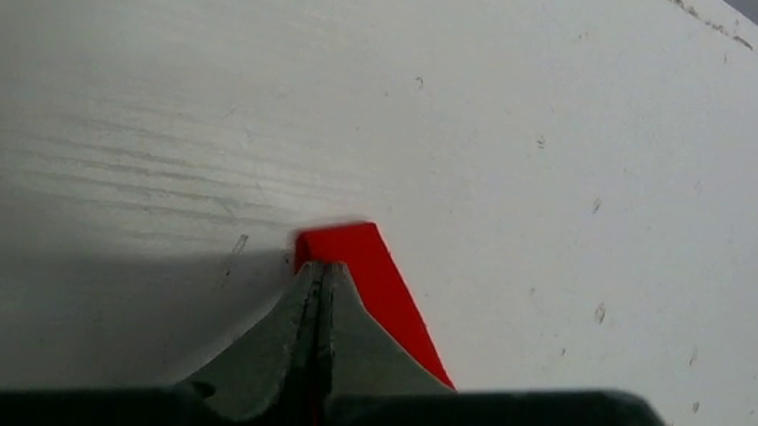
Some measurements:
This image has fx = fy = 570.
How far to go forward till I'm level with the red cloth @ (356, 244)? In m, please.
Looks like 0.013 meters.
